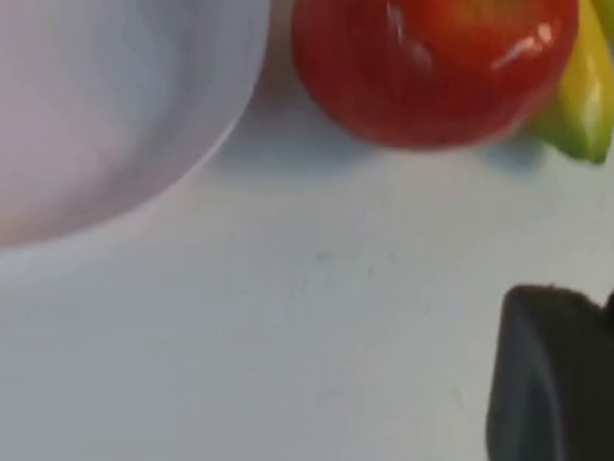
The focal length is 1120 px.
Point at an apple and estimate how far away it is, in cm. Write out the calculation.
Pixel: (437, 6)
Endpoints: (294, 17), (576, 17)
Apparent size = 576 - 294 = 282 px
Actual size: about 7.7 cm
Depth = focal length * actual size / apparent size = 1120 * 7.7 / 282 = 30.6 cm
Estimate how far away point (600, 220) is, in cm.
36.9
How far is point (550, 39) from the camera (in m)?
0.301
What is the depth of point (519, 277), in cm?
35.1
